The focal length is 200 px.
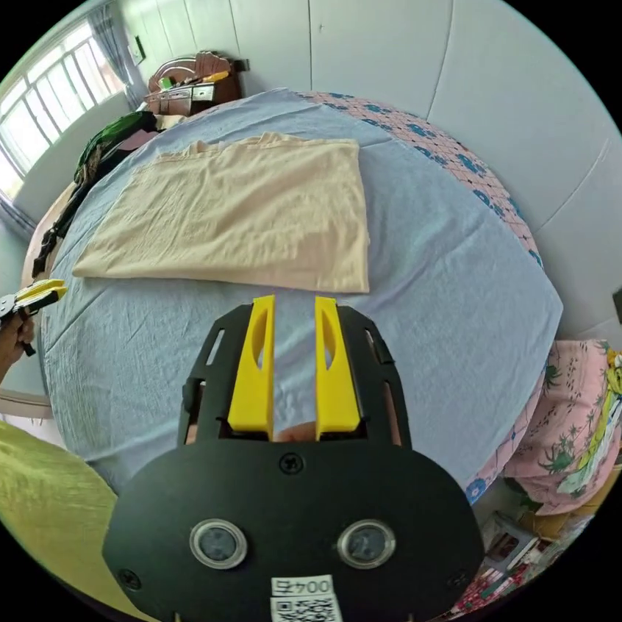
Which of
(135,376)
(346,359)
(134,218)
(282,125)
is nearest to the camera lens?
(346,359)

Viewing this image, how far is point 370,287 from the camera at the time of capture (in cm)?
22.9

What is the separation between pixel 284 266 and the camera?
0.225 metres

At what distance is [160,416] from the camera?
6.95 inches

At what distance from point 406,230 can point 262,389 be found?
0.917ft

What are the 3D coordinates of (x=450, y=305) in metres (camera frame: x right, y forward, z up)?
(0.174, 0.223, 0.006)

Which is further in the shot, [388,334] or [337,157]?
[337,157]

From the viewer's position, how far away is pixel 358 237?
0.229m

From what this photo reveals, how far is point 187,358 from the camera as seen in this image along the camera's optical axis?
0.661 ft

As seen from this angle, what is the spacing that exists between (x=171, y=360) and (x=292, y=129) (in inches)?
20.09

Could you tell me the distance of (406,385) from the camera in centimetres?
19.5

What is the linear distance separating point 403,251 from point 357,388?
0.227 meters

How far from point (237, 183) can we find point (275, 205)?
0.093m

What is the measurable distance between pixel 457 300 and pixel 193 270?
0.337 meters

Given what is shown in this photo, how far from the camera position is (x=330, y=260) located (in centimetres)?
22.6

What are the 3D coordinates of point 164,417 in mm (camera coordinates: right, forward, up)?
(-164, 176, -123)

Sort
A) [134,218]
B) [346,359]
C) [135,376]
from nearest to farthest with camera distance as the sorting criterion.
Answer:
1. [346,359]
2. [135,376]
3. [134,218]

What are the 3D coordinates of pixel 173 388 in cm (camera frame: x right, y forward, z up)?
(-15.3, 18.9, -8.8)

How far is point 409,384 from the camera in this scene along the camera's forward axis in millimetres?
196

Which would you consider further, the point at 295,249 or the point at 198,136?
the point at 198,136

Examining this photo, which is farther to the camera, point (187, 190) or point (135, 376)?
point (187, 190)

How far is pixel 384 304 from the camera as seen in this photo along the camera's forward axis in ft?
0.731

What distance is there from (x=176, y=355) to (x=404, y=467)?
24.0cm
